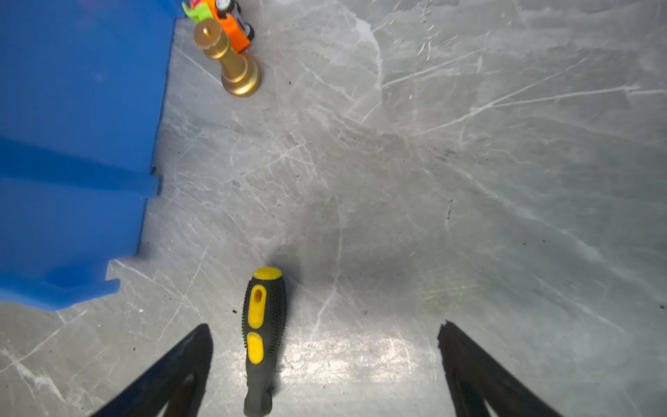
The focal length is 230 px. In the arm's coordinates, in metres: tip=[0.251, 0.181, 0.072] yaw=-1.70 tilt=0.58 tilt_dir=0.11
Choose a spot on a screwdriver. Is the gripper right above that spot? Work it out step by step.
Screwdriver: pixel (261, 336)
Spot straight below the gripper: (338, 291)
Gap right in the picture ~ -0.044 m
Gap up in the picture ~ -0.020 m
Picture right, in the arm's axes = (cos(yaw), sin(yaw)) = (cos(-1.70), sin(-1.70)) = (-0.129, -0.992)
Picture up, in the arm's axes = (-sin(yaw), cos(yaw)) = (0.992, -0.129)
Move = gap right * picture right + gap up * picture up = -0.044 * (-0.129, -0.992) + (-0.020) * (0.992, -0.129) = (-0.014, 0.046) m
Goal = tip + move = (0.251, 0.181) + (-0.014, 0.046) = (0.237, 0.227) m
Length of the move = sqrt((-0.014)**2 + 0.046**2) = 0.048 m
Lined up (within 0.02 m)? 0.048 >= 0.02, so no
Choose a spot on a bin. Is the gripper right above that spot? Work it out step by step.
Bin: pixel (71, 144)
Spot straight below the gripper: (338, 291)
Gap right in the picture ~ -0.136 m
Gap up in the picture ~ 0.082 m
Picture right, in the arm's axes = (cos(yaw), sin(yaw)) = (cos(-1.70), sin(-1.70)) = (-0.129, -0.992)
Picture up, in the arm's axes = (-sin(yaw), cos(yaw)) = (0.992, -0.129)
Move = gap right * picture right + gap up * picture up = -0.136 * (-0.129, -0.992) + 0.082 * (0.992, -0.129) = (0.099, 0.124) m
Goal = tip + move = (0.251, 0.181) + (0.099, 0.124) = (0.350, 0.305) m
Length of the move = sqrt(0.099**2 + 0.124**2) = 0.159 m
Lined up (within 0.02 m)? 0.159 >= 0.02, so no
